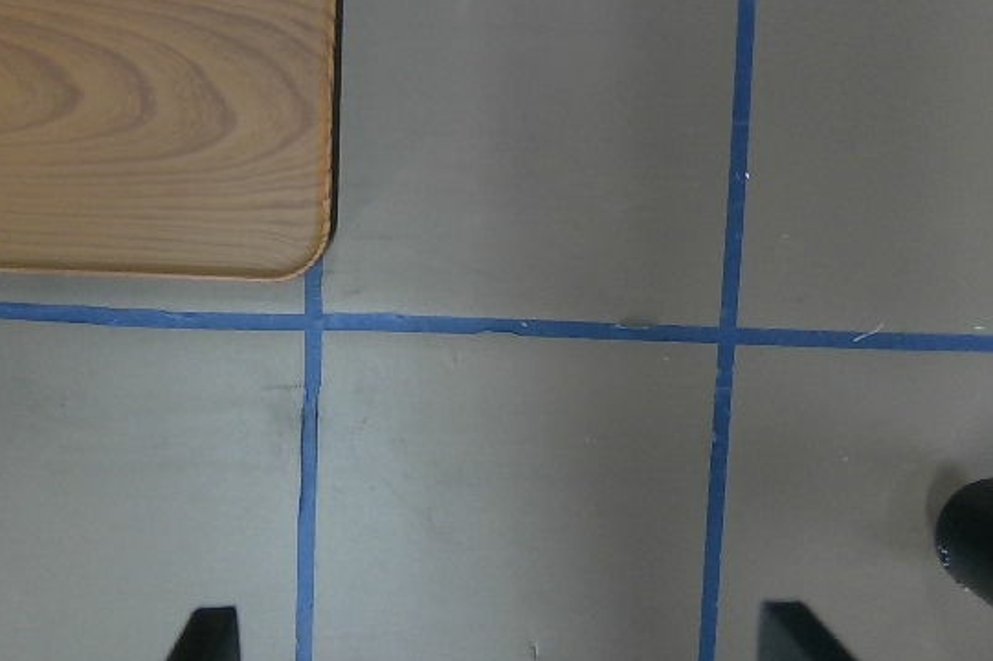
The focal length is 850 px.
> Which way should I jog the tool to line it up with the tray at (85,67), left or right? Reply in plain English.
Horizontally, the tray at (85,67) is offset from the gripper to the left.
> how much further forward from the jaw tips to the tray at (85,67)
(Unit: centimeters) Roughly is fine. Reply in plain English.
Moving straight along its axis, the tool tip reaches the level of the tray at (85,67) after 35 cm.
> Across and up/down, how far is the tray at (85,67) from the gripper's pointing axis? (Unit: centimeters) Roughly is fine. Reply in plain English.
To line the gripper up with the tray at (85,67) in its own frame, it should move 21 cm left and 17 cm up.
